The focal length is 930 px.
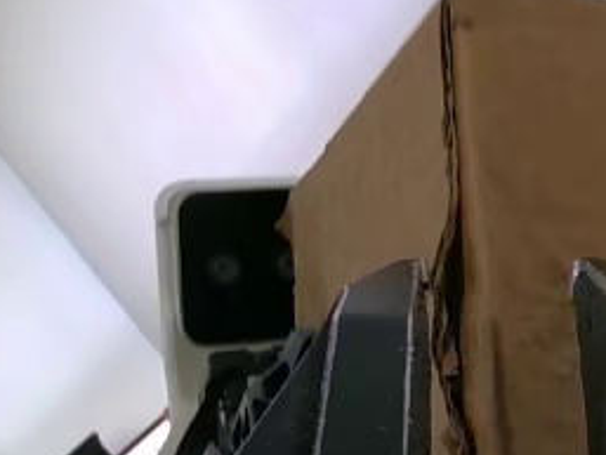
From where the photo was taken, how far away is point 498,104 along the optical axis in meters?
0.108

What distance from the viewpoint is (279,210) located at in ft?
0.826

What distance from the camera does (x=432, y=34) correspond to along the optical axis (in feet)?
0.384

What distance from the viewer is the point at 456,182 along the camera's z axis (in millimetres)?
108

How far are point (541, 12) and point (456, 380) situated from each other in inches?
1.87

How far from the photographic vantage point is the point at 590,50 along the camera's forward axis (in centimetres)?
11.3

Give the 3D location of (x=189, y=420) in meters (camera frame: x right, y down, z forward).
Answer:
(-0.028, 0.049, 0.242)

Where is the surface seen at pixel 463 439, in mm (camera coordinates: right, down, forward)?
(18, 24, 102)

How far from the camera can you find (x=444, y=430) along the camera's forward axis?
0.106 metres

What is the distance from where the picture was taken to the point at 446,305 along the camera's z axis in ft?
0.348

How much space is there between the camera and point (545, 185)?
10.7cm

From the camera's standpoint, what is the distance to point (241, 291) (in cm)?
25.2

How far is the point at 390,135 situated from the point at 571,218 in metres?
0.036

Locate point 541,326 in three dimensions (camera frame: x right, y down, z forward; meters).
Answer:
(0.027, 0.011, 0.103)
